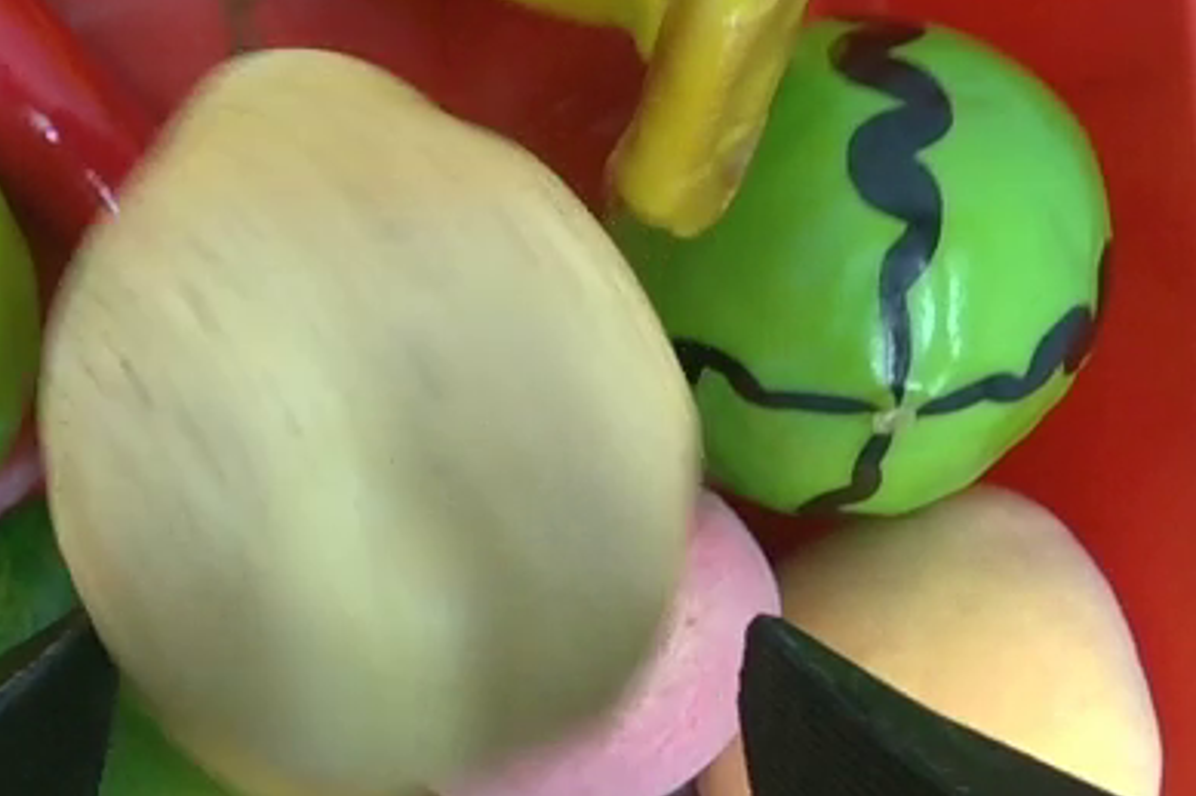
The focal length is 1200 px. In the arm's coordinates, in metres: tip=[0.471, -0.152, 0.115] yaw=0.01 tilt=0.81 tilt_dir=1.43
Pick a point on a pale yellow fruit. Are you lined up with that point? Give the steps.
Pale yellow fruit: pixel (370, 437)
Going straight down, the gripper lands at: (426, 644)
Offset right in the picture ≈ -0.011 m
Offset up in the picture ≈ 0.027 m
Picture right, in the arm's axes = (cos(yaw), sin(yaw)) = (cos(0.01), sin(0.01)) = (1.000, 0.010)
Picture up, in the arm's axes = (-sin(yaw), cos(yaw)) = (-0.010, 1.000)
Move = offset right × picture right + offset up × picture up = -0.011 × (1.000, 0.010) + 0.027 × (-0.010, 1.000) = (-0.011, 0.027) m
Target = tip + move = (0.471, -0.152) + (-0.011, 0.027) = (0.460, -0.125) m
Length of the move = √((-0.011)² + 0.027²) = 0.029 m
Lined up (within 0.02 m)? 0.029 ≥ 0.02, so no
